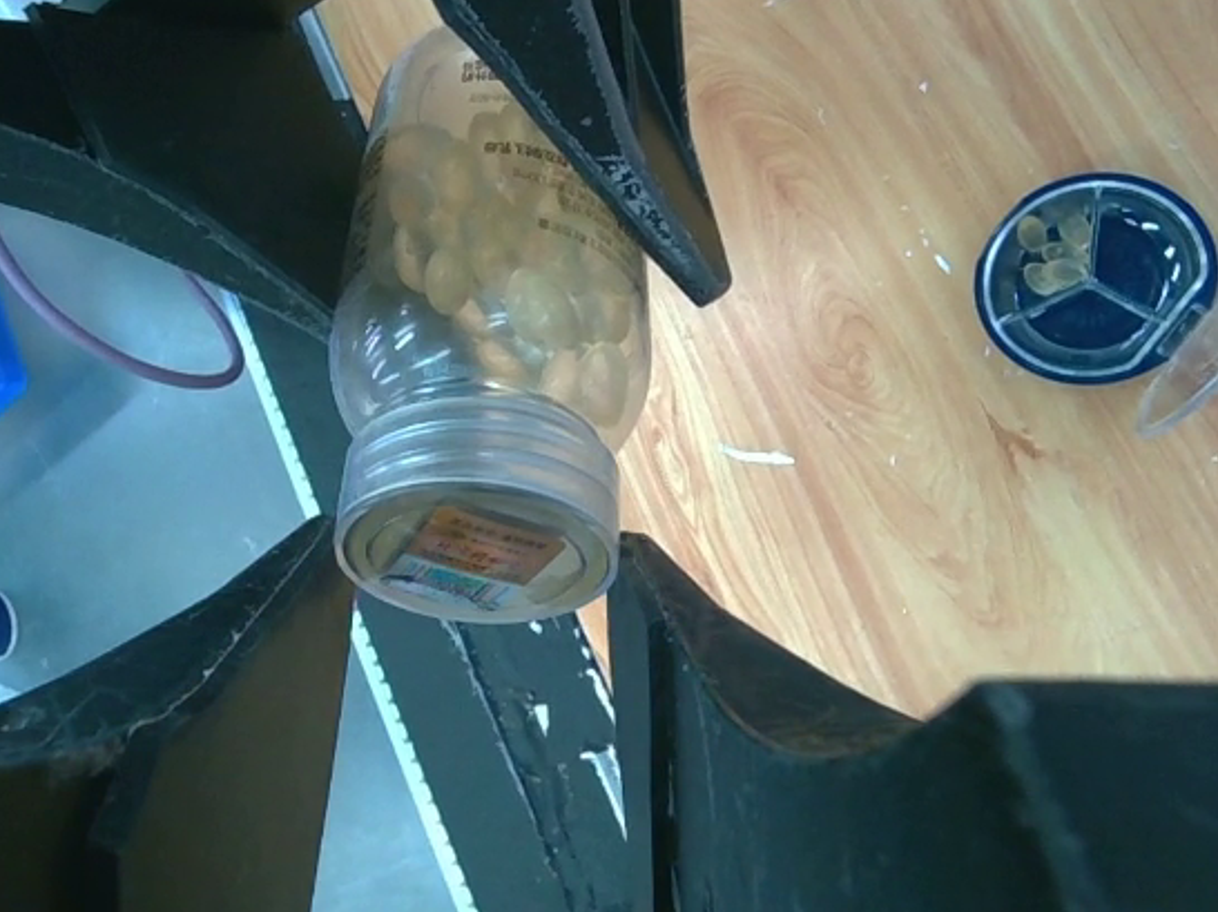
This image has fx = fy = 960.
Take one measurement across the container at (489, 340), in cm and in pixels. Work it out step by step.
Real size ≈ 4.8 cm
Opposite edges: (339, 305), (647, 358)
Size in pixels = √((647 − 339)² + (358 − 305)²) = 313 px
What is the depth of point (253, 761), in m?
0.098
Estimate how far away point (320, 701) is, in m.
0.127
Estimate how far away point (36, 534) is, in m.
0.654
